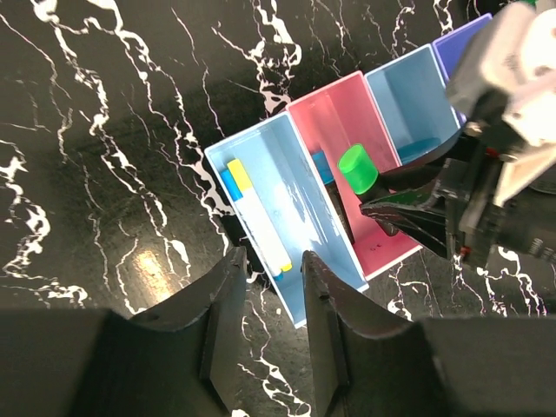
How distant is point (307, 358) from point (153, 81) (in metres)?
0.327

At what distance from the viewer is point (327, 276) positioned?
10.8 cm

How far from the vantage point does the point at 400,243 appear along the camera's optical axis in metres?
0.328

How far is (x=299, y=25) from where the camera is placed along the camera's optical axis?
1.123 ft

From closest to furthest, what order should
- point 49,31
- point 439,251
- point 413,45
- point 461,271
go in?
point 439,251
point 49,31
point 413,45
point 461,271

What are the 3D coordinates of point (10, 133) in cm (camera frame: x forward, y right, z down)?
(28.9, -23.1, -6.8)

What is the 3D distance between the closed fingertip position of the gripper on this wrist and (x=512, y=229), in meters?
0.136

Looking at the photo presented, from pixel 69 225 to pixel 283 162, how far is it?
0.209 metres

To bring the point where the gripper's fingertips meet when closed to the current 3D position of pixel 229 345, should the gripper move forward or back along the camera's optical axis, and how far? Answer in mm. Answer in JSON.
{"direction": "back", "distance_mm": 54}

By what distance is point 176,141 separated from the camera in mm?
323

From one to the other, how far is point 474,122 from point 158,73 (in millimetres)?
276

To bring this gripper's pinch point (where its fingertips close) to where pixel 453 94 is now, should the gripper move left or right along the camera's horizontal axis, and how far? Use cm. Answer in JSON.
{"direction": "right", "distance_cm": 7.2}

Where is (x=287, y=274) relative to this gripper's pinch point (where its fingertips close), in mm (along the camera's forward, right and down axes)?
(205, 11, 46)

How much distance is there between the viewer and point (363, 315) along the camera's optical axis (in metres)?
0.077

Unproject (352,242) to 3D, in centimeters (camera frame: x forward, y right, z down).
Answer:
(36.3, 7.8, 3.3)

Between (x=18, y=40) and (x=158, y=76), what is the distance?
114mm

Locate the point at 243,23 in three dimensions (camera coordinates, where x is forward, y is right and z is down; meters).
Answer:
(0.329, -0.035, -0.184)

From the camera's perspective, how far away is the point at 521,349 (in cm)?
3.3

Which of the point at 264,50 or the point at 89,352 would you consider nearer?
the point at 89,352

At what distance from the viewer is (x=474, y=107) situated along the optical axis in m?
0.133

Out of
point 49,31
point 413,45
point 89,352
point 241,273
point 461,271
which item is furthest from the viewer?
point 461,271

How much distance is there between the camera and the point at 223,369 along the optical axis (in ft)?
0.282

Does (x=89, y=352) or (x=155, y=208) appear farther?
(x=155, y=208)

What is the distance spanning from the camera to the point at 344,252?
0.310 m

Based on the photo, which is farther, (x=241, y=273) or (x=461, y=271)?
(x=461, y=271)

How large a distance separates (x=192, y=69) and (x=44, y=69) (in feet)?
0.410

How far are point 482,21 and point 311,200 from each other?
235 mm
